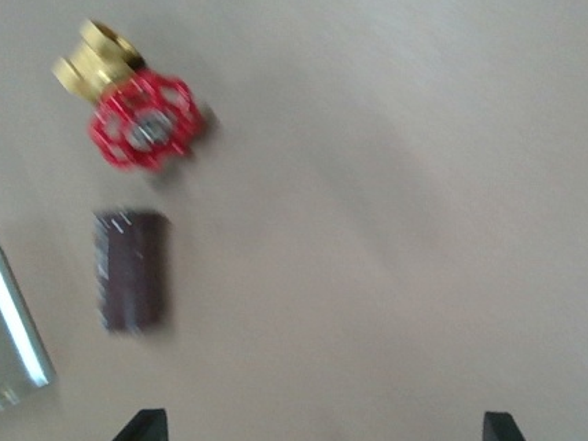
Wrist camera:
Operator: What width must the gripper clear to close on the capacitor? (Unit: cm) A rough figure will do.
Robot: 3
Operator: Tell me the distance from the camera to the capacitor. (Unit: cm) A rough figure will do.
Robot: 27
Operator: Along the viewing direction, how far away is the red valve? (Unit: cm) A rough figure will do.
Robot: 24
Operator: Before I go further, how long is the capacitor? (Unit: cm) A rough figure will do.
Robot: 6
